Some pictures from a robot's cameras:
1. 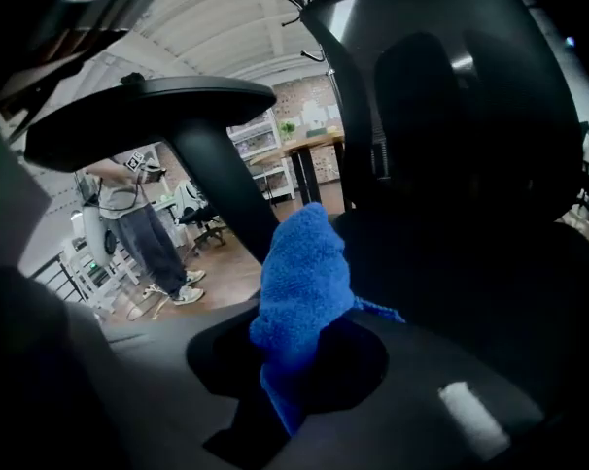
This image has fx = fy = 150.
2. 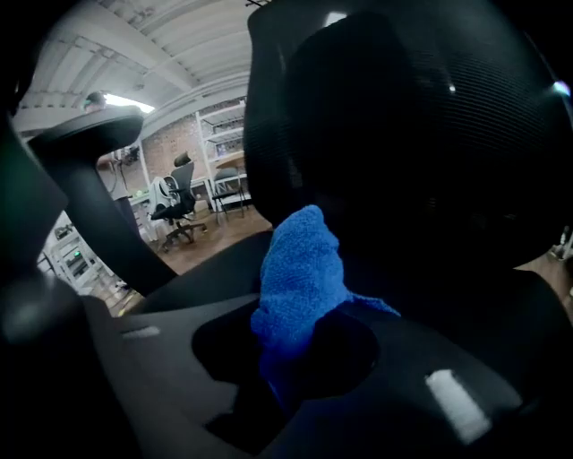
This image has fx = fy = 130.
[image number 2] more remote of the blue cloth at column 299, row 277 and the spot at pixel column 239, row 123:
the spot at pixel column 239, row 123
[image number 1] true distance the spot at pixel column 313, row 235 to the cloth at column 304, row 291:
0.03m
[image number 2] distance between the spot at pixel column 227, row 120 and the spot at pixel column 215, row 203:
1.77m
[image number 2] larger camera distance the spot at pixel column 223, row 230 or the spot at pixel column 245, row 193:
the spot at pixel column 245, row 193
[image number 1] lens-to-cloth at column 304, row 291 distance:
0.08m
